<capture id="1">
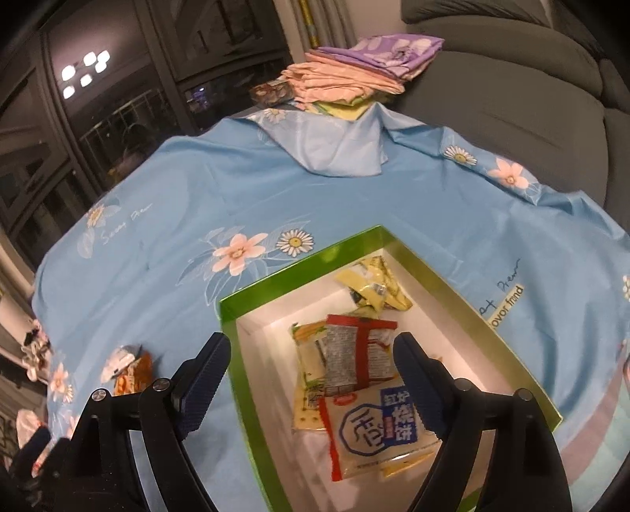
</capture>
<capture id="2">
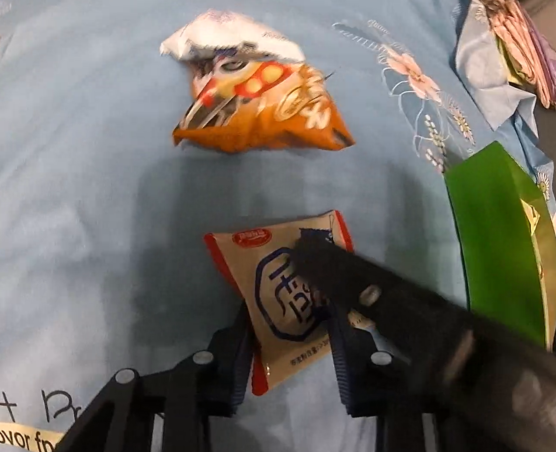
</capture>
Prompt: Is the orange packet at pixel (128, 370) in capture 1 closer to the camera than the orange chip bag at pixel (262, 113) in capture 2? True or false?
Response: False.

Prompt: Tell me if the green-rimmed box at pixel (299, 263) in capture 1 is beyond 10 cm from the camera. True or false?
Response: True.

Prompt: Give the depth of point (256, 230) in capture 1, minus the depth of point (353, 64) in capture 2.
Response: 20.9 cm.

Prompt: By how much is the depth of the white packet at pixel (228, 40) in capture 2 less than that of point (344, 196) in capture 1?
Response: 35.4 cm.

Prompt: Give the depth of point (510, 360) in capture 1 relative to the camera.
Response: Roughly 12.8 cm.

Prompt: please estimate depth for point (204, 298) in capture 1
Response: Roughly 35.7 cm.

